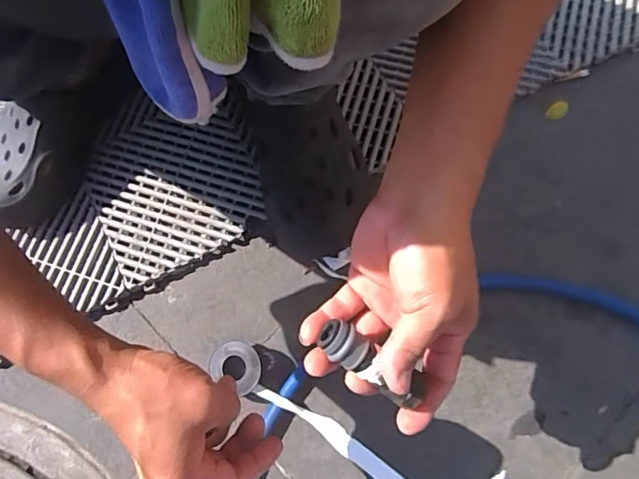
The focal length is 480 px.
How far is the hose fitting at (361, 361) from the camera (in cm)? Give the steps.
Edges: (322, 330), (420, 400)
Real size ≈ 7.9 cm
Size in pixels = √((420 − 322)² + (400 − 330)²) = 120 px
Depth = focal length × real size / size in pixels = 480 × 7.9 / 120 = 31.6 cm
